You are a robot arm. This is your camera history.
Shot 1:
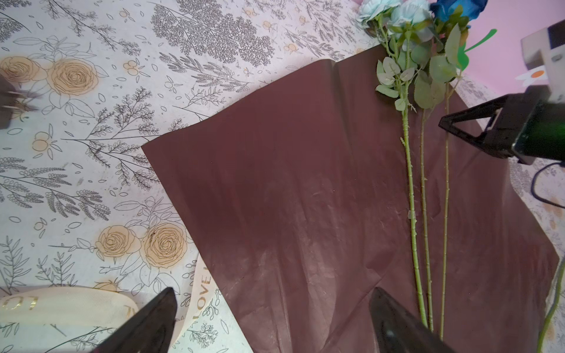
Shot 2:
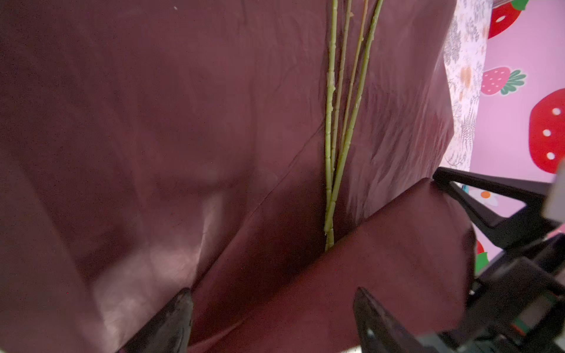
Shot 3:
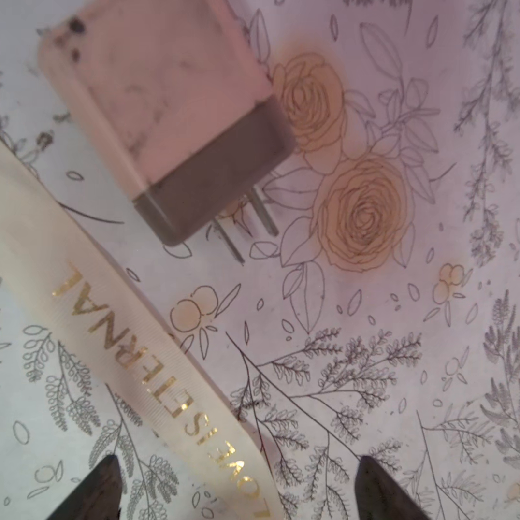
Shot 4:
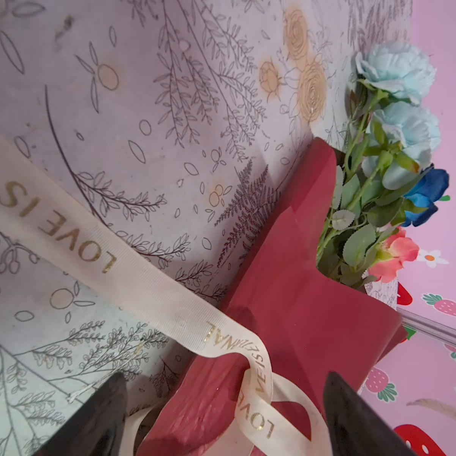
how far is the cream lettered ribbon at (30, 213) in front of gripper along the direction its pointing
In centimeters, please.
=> 3.0 centimeters
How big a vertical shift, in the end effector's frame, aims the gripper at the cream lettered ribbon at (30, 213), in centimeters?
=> up 5.2 centimeters
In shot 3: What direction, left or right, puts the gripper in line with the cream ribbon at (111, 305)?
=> left
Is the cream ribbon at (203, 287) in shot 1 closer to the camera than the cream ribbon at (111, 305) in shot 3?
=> nope
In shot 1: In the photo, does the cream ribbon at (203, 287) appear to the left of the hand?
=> yep
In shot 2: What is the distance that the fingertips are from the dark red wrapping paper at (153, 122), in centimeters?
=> 11.3 centimeters
